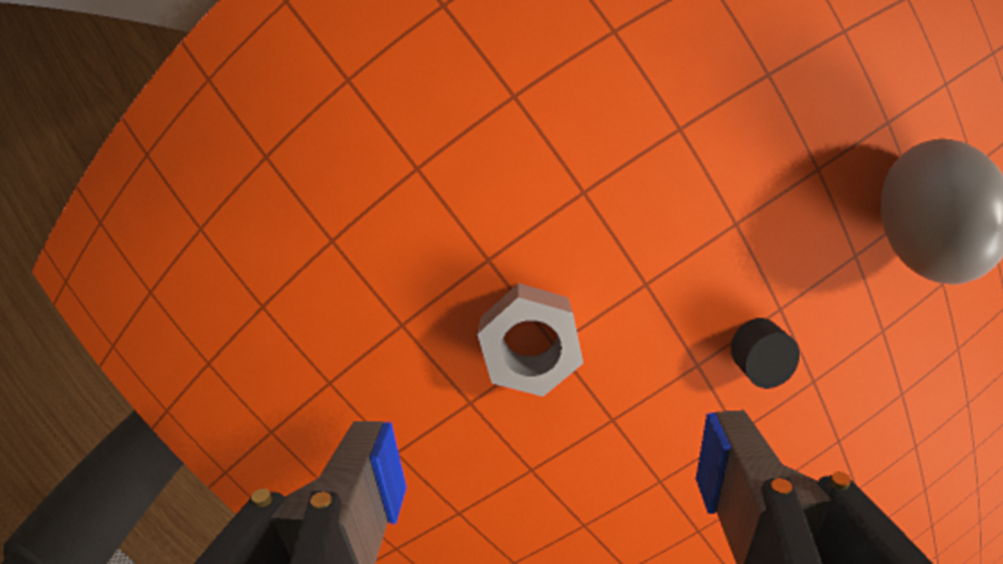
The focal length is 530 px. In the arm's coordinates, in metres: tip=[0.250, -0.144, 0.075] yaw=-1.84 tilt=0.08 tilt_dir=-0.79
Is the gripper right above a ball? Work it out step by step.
Ball: pixel (946, 211)
Where the gripper would land: (537, 322)
Error right in the picture ≈ 0.158 m
Error up in the picture ≈ 0.062 m
Picture right, in the arm's axes = (cos(yaw), sin(yaw)) = (cos(-1.84), sin(-1.84)) = (-0.266, -0.964)
Picture up, in the arm's axes = (-sin(yaw), cos(yaw)) = (0.964, -0.266)
Move = error right · picture right + error up · picture up = 0.158 · (-0.266, -0.964) + 0.062 · (0.964, -0.266) = (0.018, -0.169) m
Target = tip + move = (0.250, -0.144) + (0.018, -0.169) = (0.268, -0.313) m
Length of the move = √(0.018² + (-0.169)²) = 0.170 m
Lined up (within 0.02 m)? 0.170 ≥ 0.02, so no
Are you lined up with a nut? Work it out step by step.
Nut: pixel (536, 366)
Where the gripper would land: (537, 322)
Error right in the picture ≈ -0.002 m
Error up in the picture ≈ -0.016 m
Picture right, in the arm's axes = (cos(yaw), sin(yaw)) = (cos(-1.84), sin(-1.84)) = (-0.266, -0.964)
Picture up, in the arm's axes = (-sin(yaw), cos(yaw)) = (0.964, -0.266)
Move = error right · picture right + error up · picture up = -0.002 · (-0.266, -0.964) + (-0.016) · (0.964, -0.266) = (-0.015, 0.006) m
Target = tip + move = (0.250, -0.144) + (-0.015, 0.006) = (0.235, -0.138) m
Length of the move = √((-0.015)² + 0.006²) = 0.016 m
Lined up (within 0.02 m)? 0.016 < 0.02, so yes
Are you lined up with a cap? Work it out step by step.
Cap: pixel (764, 352)
Where the gripper would land: (537, 322)
Error right in the picture ≈ 0.098 m
Error up in the picture ≈ -0.010 m
Picture right, in the arm's axes = (cos(yaw), sin(yaw)) = (cos(-1.84), sin(-1.84)) = (-0.266, -0.964)
Picture up, in the arm's axes = (-sin(yaw), cos(yaw)) = (0.964, -0.266)
Move = error right · picture right + error up · picture up = 0.098 · (-0.266, -0.964) + (-0.010) · (0.964, -0.266) = (-0.036, -0.092) m
Target = tip + move = (0.250, -0.144) + (-0.036, -0.092) = (0.214, -0.236) m
Length of the move = √((-0.036)² + (-0.092)²) = 0.099 m
Lined up (within 0.02 m)? 0.099 ≥ 0.02, so no
